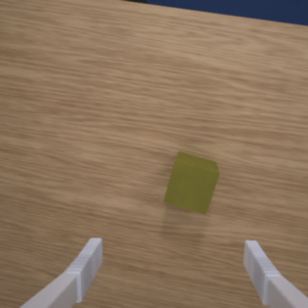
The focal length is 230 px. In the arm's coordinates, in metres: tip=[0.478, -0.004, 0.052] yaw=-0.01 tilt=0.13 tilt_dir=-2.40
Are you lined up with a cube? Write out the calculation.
Cube: at (192, 183)
Going straight down, the gripper lands at: (185, 180)
Offset right in the image ≈ 0.007 m
Offset up in the image ≈ -0.003 m
Image right, in the arm's axes = (cos(yaw), sin(yaw)) = (cos(-0.01), sin(-0.01)) = (1.000, -0.010)
Image up, in the arm's axes = (-sin(yaw), cos(yaw)) = (0.010, 1.000)
Move = offset right · image right + offset up · image up = 0.007 · (1.000, -0.010) + (-0.003) · (0.010, 1.000) = (0.007, -0.003) m
New position = tip + move = (0.478, -0.004) + (0.007, -0.003) = (0.485, -0.007) m
Length of the move = √(0.007² + (-0.003)²) = 0.008 m
Lined up (within 0.02 m)? 0.008 < 0.02, so yes
